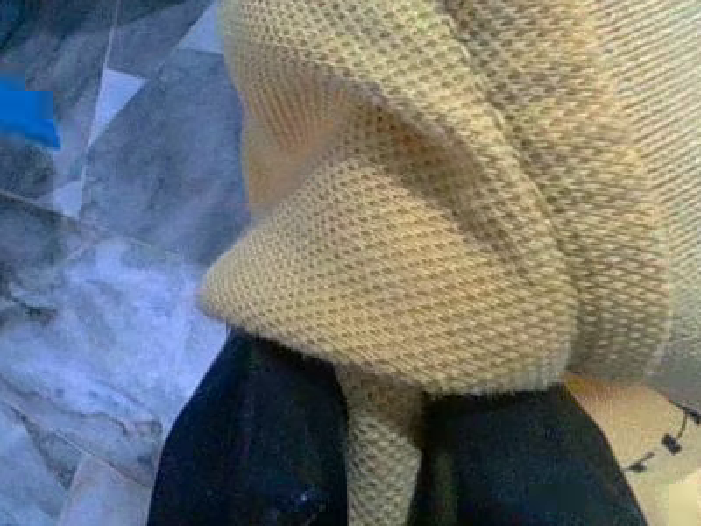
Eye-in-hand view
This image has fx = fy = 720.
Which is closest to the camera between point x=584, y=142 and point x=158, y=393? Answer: point x=584, y=142
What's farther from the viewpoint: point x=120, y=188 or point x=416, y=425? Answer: point x=120, y=188
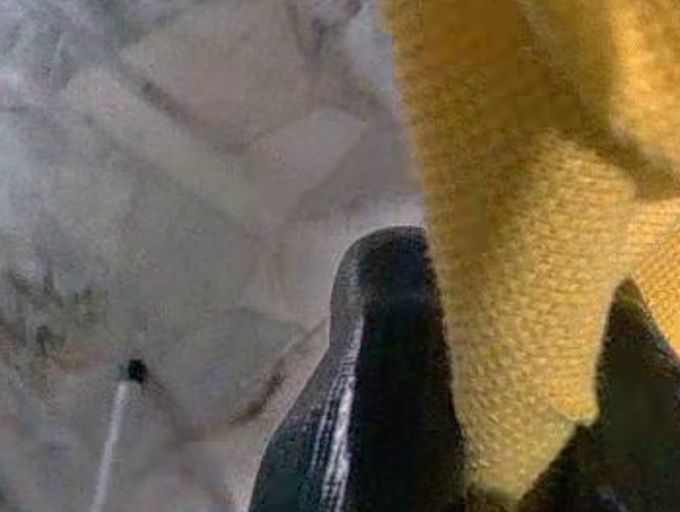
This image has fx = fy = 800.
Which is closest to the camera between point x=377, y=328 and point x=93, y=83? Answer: point x=377, y=328
